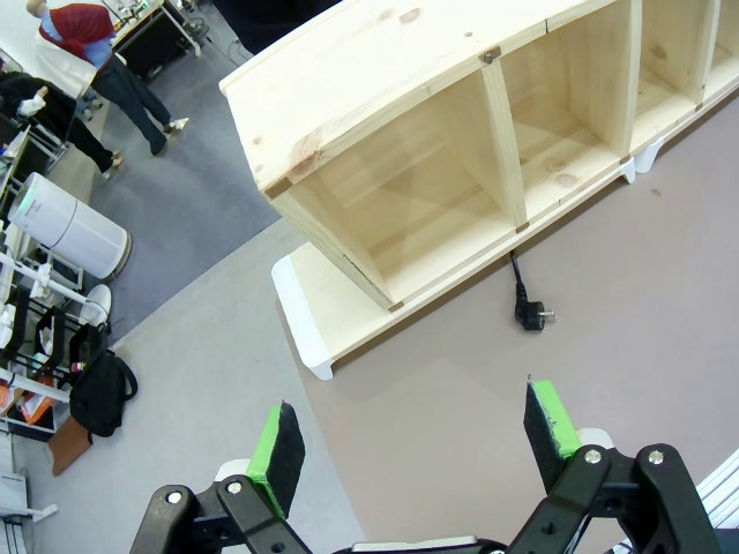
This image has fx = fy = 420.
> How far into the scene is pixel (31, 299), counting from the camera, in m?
~1.830 metres.
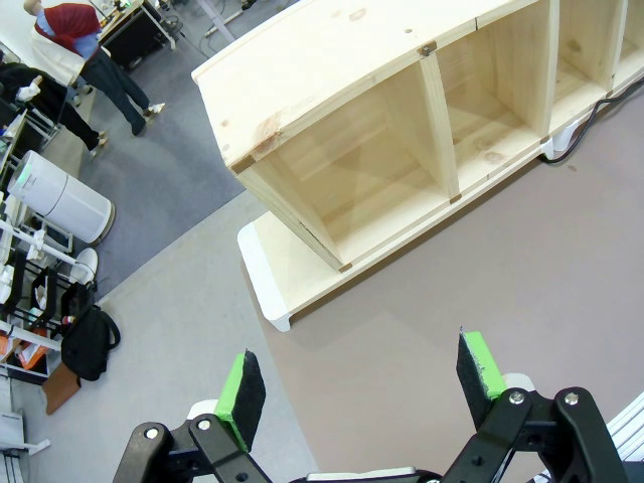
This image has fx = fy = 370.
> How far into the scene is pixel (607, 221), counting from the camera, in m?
~0.450 metres.
